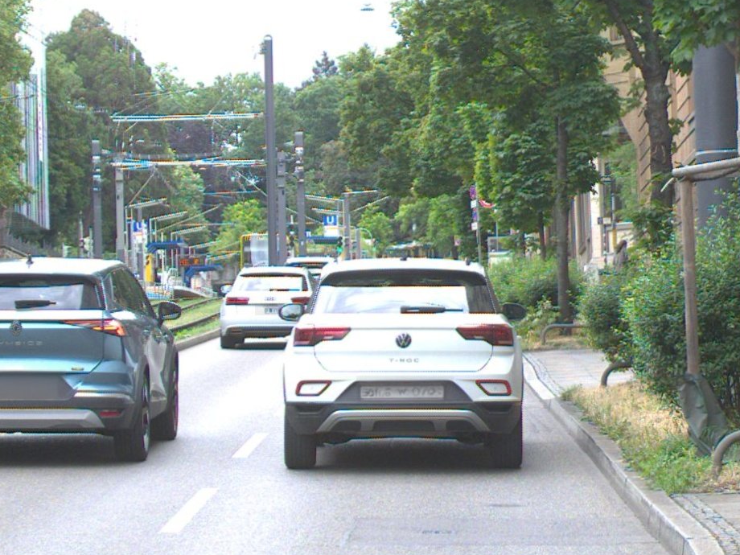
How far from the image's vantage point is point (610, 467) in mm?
20483

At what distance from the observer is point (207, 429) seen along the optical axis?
2530 cm

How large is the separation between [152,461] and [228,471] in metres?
0.74

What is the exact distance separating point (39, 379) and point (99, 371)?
427mm

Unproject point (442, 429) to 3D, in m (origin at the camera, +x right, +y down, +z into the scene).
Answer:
(0.51, 1.06, 19.33)

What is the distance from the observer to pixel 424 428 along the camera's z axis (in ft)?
63.3

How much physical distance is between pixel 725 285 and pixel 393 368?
2.43m

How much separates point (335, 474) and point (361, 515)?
3291mm

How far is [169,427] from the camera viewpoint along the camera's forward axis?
2313 cm

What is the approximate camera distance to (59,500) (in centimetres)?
1774

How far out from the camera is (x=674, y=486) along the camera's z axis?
54.5 feet

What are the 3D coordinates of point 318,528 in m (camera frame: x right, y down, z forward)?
(-0.29, 1.44, 15.98)

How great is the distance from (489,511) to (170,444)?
20.6 ft

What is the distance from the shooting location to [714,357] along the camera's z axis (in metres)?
18.0

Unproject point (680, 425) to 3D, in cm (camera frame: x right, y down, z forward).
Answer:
(243, 116, 2151)

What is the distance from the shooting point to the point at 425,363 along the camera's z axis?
1923 cm

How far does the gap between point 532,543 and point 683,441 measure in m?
4.50

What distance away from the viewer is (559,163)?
4857 centimetres
